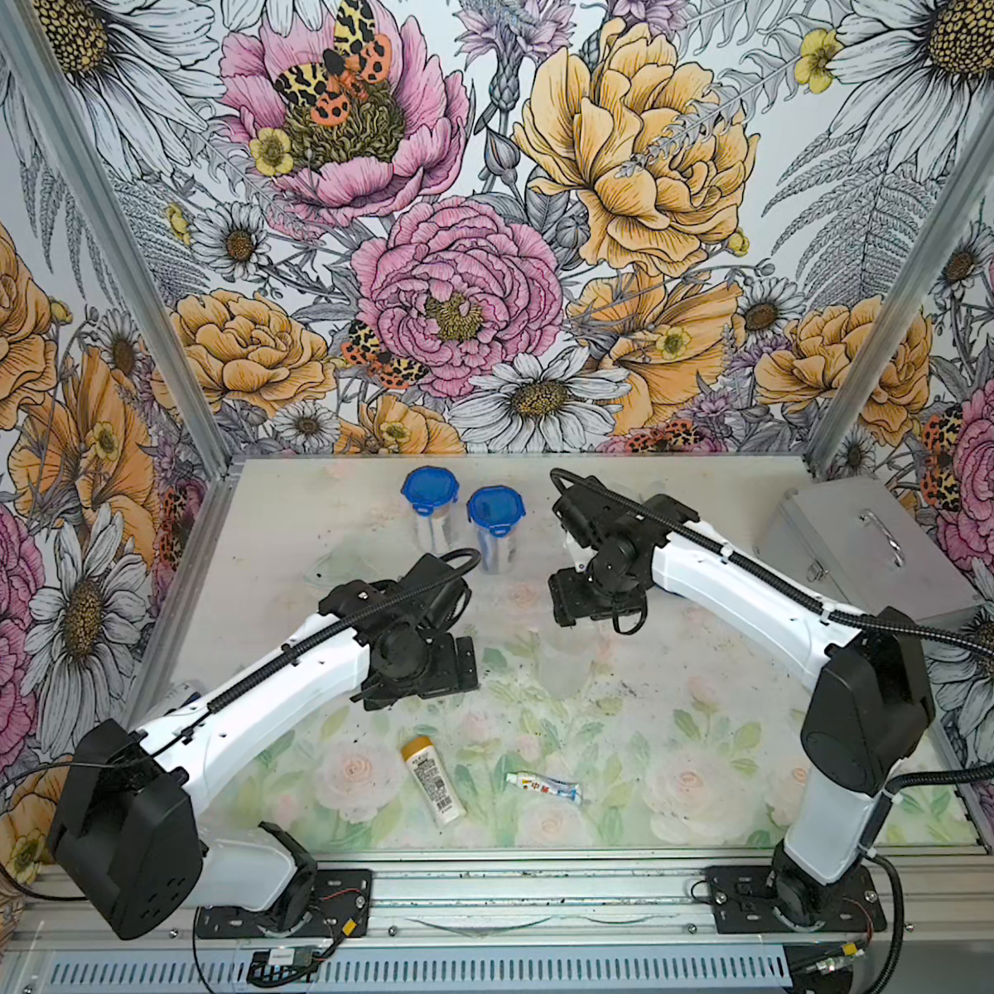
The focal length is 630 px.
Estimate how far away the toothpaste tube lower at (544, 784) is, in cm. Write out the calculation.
Endpoints: (505, 774), (583, 794)
Actual size ≈ 10.4 cm
Size in the image = sqrt((583 - 505)^2 + (794 - 774)^2) = 81 px
Depth = focal length * actual size / size in the image = 630 * 10.4 / 81 = 80.9 cm
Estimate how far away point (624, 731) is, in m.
0.898
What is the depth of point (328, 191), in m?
0.890
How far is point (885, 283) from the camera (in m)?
1.001
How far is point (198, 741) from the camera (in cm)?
44.5
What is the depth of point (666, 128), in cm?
83.4
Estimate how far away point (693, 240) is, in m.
0.944
